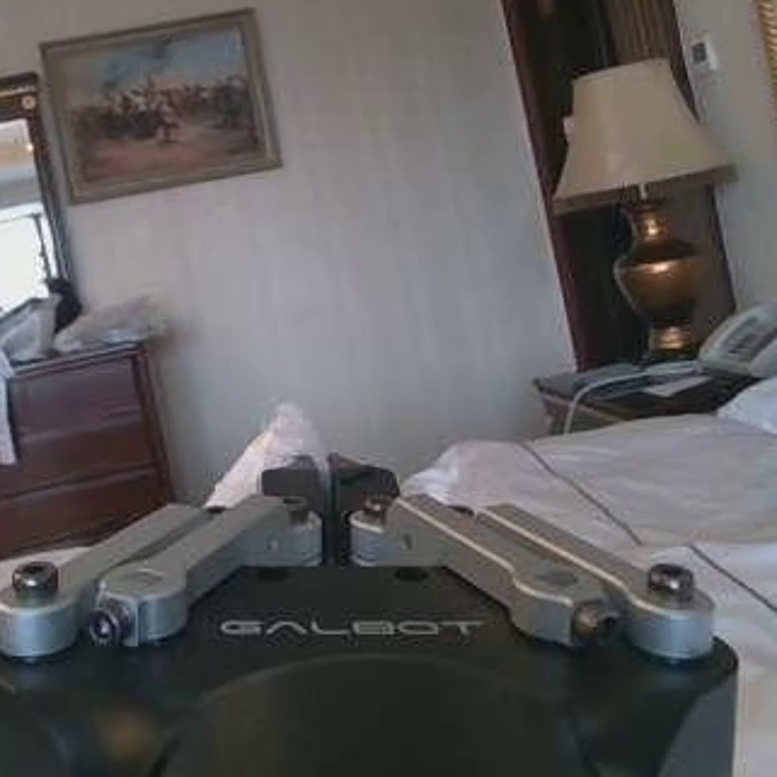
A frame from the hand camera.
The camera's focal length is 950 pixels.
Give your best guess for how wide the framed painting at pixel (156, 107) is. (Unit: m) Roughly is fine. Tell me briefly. 0.8 metres or so.
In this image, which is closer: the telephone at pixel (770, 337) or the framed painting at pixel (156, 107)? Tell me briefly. The nearer one is the telephone.
